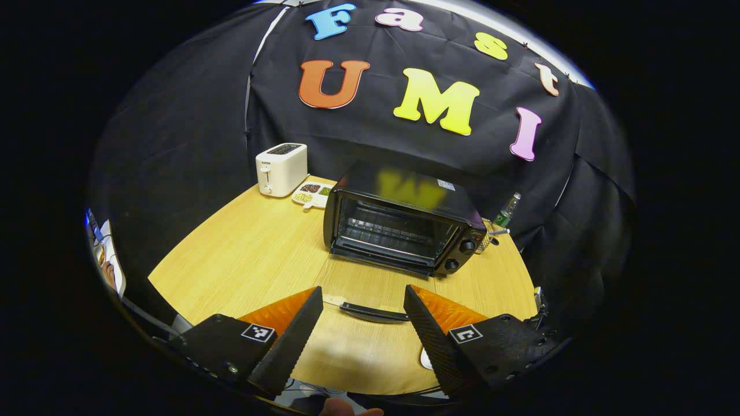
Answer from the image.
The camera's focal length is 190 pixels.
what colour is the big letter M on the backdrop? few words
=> bright yellow
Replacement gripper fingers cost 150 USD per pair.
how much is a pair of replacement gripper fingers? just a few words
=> 150 USD per pair
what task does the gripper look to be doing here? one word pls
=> Opening
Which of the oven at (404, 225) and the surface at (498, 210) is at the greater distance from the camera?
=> surface at (498, 210)
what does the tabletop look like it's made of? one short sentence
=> The tabletop looks like it's made of wood.
